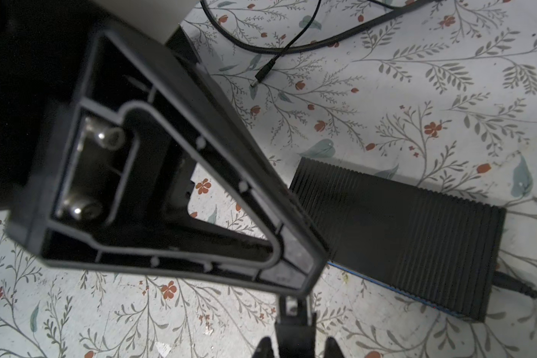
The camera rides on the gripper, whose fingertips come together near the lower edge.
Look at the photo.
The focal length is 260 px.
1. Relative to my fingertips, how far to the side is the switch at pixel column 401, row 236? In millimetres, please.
It's 69 millimetres right.
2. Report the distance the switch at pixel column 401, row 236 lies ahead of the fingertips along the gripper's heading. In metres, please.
It's 0.078 metres.
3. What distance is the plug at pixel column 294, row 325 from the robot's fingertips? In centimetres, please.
That's about 2.0 centimetres.
